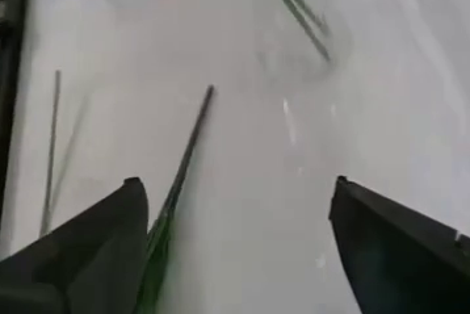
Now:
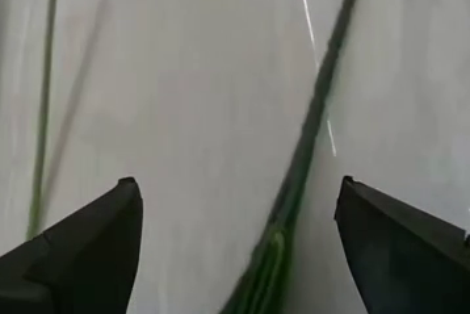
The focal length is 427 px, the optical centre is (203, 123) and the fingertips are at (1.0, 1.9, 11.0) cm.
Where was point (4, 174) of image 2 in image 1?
[23, 217]
